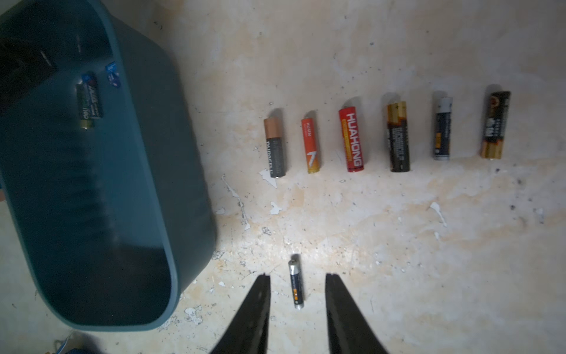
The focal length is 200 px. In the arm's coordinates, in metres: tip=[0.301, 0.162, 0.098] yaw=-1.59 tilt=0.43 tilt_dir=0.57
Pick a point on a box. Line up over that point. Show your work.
Box: pixel (190, 154)
Spot straight below the gripper: (318, 223)
Error right in the image ≈ -0.117 m
Error up in the image ≈ 0.058 m
Image right, in the arm's axes = (cos(yaw), sin(yaw)) = (cos(-1.59), sin(-1.59)) = (-0.019, -1.000)
Image up, in the arm's axes = (-sin(yaw), cos(yaw)) = (1.000, -0.019)
Move = error right × image right + error up × image up = -0.117 × (-0.019, -1.000) + 0.058 × (1.000, -0.019) = (0.060, 0.116) m
New position = tip + move = (0.301, 0.162) + (0.060, 0.116) = (0.361, 0.278) m
Distance to move = √(0.060² + 0.116²) = 0.131 m
Lined up to begin with (within 0.02 m)? 0.131 ≥ 0.02, so no
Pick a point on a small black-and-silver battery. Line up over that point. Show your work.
Small black-and-silver battery: pixel (296, 285)
Spot straight below the gripper: (318, 223)
Error right in the image ≈ -0.019 m
Error up in the image ≈ -0.054 m
Image right, in the arm's axes = (cos(yaw), sin(yaw)) = (cos(-1.59), sin(-1.59)) = (-0.019, -1.000)
Image up, in the arm's axes = (-sin(yaw), cos(yaw)) = (1.000, -0.019)
Move = error right × image right + error up × image up = -0.019 × (-0.019, -1.000) + (-0.054) × (1.000, -0.019) = (-0.054, 0.020) m
New position = tip + move = (0.301, 0.162) + (-0.054, 0.020) = (0.247, 0.182) m
Distance to move = √((-0.054)² + 0.020²) = 0.058 m
Lined up to begin with (within 0.02 m)? 0.058 ≥ 0.02, so no
